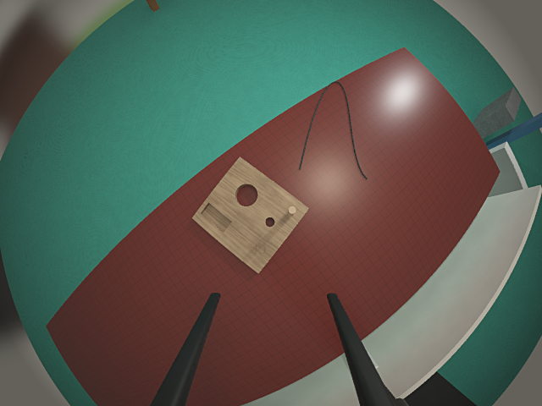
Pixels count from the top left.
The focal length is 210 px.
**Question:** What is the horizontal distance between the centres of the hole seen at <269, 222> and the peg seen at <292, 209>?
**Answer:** 4.7 cm

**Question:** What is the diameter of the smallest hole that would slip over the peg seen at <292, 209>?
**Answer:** 1.3 cm

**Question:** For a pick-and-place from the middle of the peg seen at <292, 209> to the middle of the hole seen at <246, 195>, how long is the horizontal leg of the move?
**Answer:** 10.2 cm

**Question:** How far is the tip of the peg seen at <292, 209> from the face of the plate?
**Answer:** 7.0 cm

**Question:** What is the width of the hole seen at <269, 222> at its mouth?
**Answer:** 2.0 cm

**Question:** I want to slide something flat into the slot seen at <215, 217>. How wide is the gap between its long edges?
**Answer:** 3.1 cm

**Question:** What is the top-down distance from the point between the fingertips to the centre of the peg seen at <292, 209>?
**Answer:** 8.0 cm

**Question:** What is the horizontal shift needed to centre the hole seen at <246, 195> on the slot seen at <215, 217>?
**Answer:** 8.3 cm

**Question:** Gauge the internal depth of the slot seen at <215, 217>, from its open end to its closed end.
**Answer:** 1.1 cm

